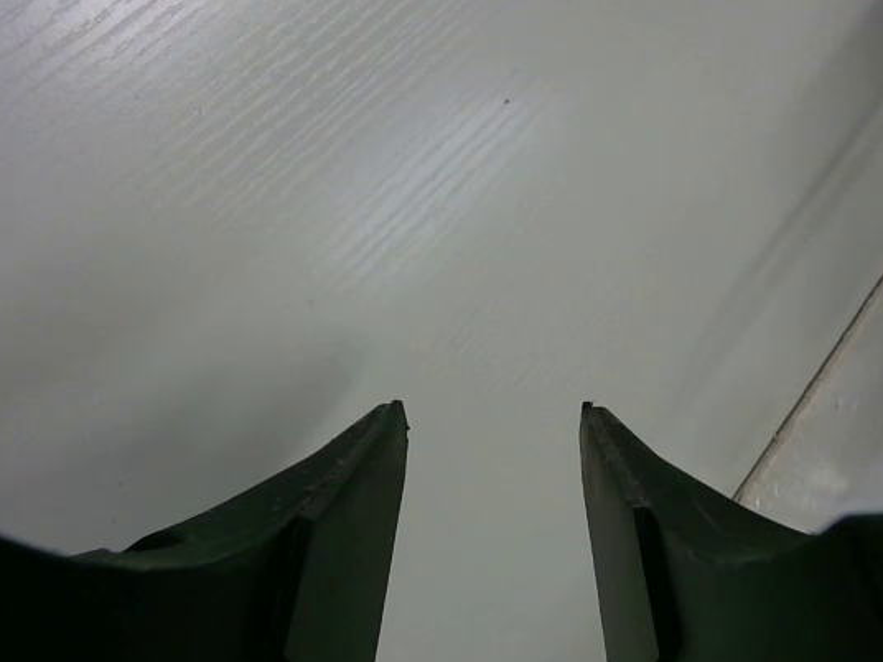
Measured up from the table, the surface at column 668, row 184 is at 0.0in.
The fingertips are 3.2in off the table.
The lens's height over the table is 7.4in.
